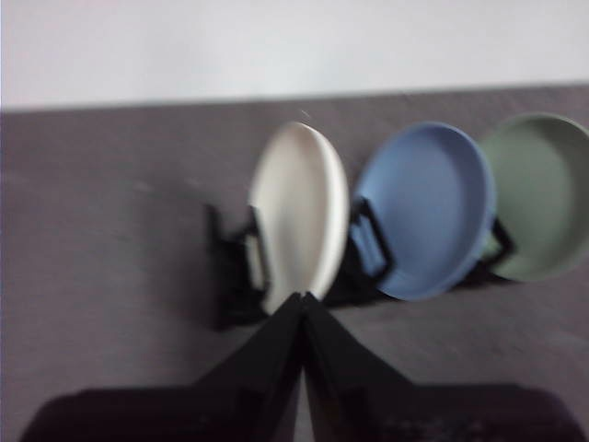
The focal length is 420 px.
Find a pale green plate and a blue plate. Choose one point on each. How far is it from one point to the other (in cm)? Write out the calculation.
Pale green plate: at (537, 152), depth ~ 51.2 cm
Blue plate: at (428, 188), depth ~ 48.7 cm
Difference in the image plane ~ 14.6 cm
Depth difference = 51.2 - 48.7 = 2.5 cm
Total distance = sqrt(difference in the image plane**2 + depth difference**2) = sqrt(14.6**2 + 2.5**2) = 14.8 cm
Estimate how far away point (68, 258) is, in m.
0.497
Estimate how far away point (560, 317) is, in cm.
52.2
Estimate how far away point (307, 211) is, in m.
0.442
